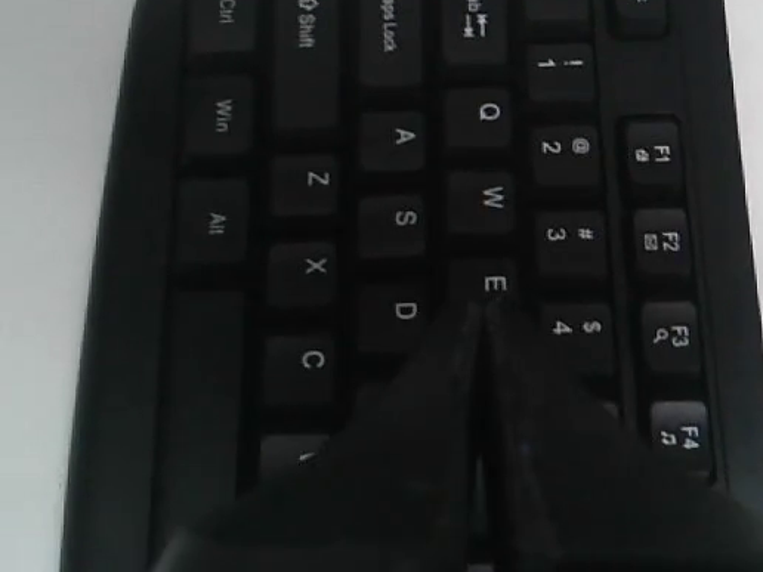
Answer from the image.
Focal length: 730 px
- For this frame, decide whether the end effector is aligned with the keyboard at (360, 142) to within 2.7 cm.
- no
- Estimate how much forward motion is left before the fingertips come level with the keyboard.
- 5.3 cm
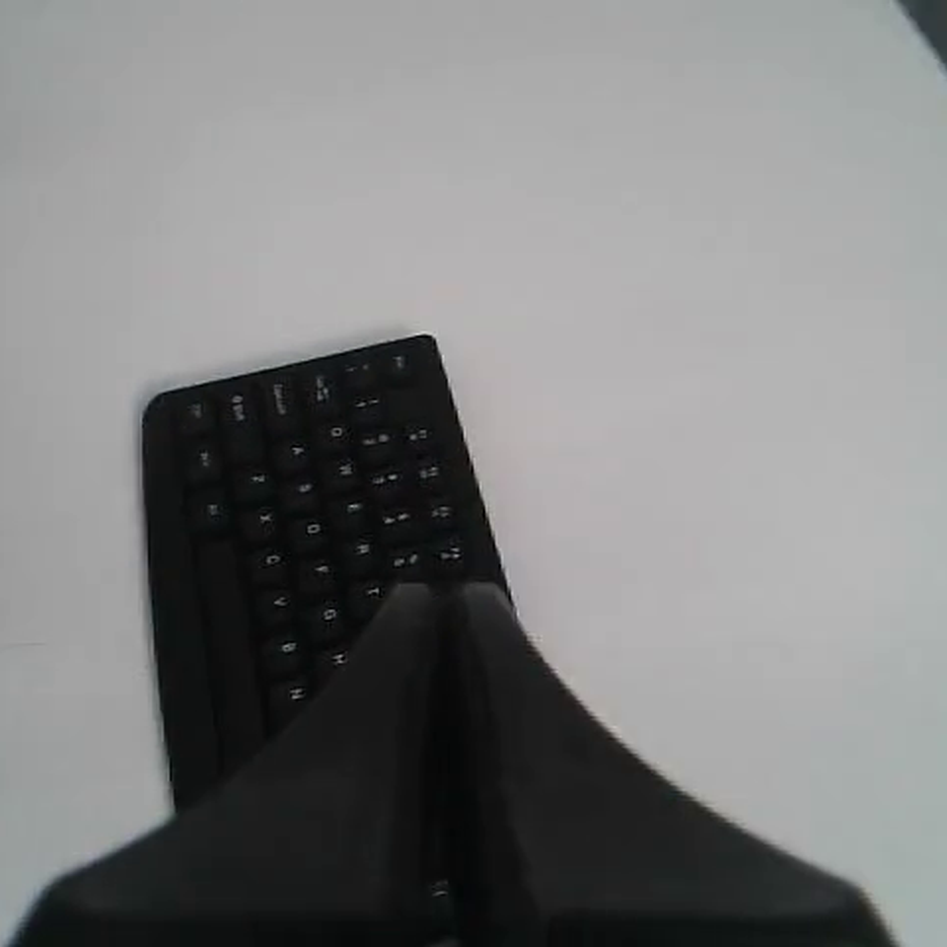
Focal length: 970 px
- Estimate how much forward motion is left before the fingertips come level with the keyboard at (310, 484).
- 28.6 cm
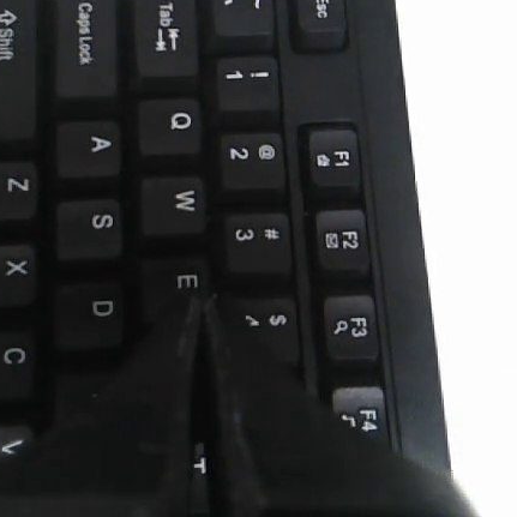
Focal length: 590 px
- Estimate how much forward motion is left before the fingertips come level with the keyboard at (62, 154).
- 3.2 cm
